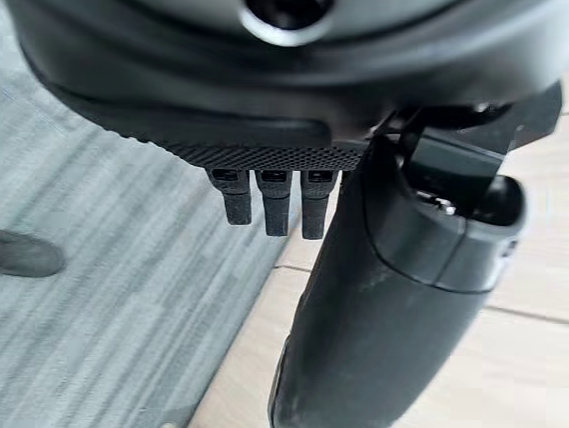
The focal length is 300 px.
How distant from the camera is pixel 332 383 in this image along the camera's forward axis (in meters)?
0.07

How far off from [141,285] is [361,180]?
693 millimetres

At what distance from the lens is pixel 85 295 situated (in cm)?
59.6

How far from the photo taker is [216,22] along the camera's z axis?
0.04 m

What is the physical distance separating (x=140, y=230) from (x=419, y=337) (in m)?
0.68

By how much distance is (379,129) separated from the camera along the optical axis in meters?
0.06

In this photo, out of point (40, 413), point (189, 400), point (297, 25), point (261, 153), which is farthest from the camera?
point (189, 400)

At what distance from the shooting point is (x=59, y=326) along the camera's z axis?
57.3cm

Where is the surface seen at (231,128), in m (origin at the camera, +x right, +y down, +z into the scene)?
(-0.011, -0.017, 0.062)

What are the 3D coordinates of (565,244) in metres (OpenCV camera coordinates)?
(0.408, 0.044, 0.413)

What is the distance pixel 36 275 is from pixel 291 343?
63.9cm

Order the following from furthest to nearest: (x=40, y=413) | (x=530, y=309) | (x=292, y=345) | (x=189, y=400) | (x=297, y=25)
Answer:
(x=189, y=400)
(x=40, y=413)
(x=530, y=309)
(x=292, y=345)
(x=297, y=25)

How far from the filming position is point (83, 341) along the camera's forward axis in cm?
59.6

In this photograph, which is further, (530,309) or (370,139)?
(530,309)

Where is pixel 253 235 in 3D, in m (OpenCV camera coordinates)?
(-0.083, 0.057, 0.814)

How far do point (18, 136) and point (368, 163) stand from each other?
0.66 meters

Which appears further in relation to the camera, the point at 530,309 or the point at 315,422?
the point at 530,309

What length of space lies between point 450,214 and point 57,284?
687 millimetres

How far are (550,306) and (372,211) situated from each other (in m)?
0.48

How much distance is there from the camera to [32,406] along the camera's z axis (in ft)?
1.80

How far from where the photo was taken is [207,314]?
755 millimetres

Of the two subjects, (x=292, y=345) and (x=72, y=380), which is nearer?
(x=292, y=345)

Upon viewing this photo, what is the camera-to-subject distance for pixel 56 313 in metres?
0.57
